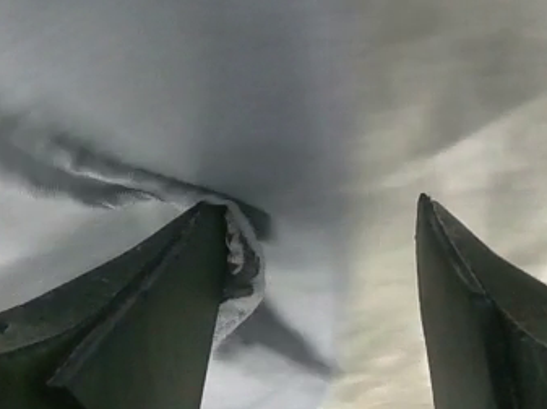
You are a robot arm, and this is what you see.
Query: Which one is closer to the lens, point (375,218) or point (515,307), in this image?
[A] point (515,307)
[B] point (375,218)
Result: [A]
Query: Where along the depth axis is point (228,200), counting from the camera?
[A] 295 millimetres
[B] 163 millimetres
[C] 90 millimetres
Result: [B]
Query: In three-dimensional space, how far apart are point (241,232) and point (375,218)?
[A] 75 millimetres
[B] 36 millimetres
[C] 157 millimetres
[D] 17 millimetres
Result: [B]
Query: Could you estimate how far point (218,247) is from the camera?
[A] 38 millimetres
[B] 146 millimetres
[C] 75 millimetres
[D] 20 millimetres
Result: [B]
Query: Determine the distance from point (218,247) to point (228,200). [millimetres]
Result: 20 millimetres
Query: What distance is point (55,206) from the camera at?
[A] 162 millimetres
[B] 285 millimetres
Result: [A]
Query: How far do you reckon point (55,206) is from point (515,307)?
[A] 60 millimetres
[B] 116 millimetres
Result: [B]
